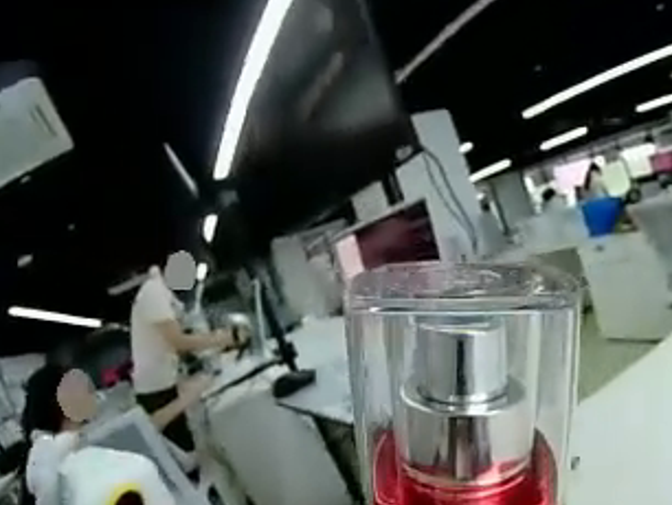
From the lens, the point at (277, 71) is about 86 cm away.
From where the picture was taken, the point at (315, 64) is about 72 cm away.
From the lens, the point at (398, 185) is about 87 cm away.
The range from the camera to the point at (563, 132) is 505 cm.
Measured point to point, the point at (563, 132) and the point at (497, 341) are 583 cm apart.
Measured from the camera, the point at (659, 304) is 215 cm away.
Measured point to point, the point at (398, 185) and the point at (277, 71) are 33 cm apart.
